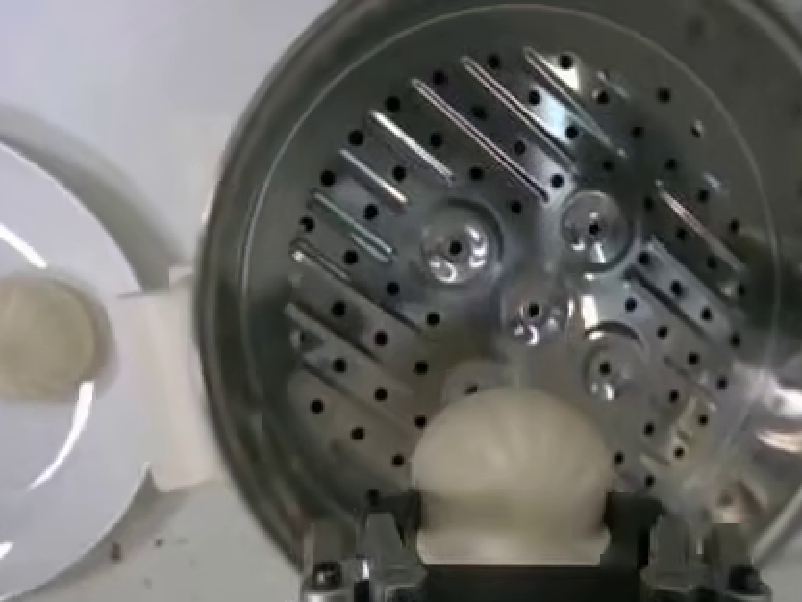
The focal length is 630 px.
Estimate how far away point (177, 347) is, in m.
0.237
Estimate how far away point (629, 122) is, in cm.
30.7
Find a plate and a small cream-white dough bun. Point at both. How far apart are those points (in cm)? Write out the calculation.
Plate: pixel (0, 483), depth ≈ 41.3 cm
Small cream-white dough bun: pixel (22, 337), depth ≈ 39.5 cm
Offset across the image ≈ 10.0 cm
Depth offset = 41.3 − 39.5 = 1.8 cm
Distance = √(offset across the image² + depth offset²) = √(10.0² + 1.8²) = 10.2 cm
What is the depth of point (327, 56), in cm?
24.7
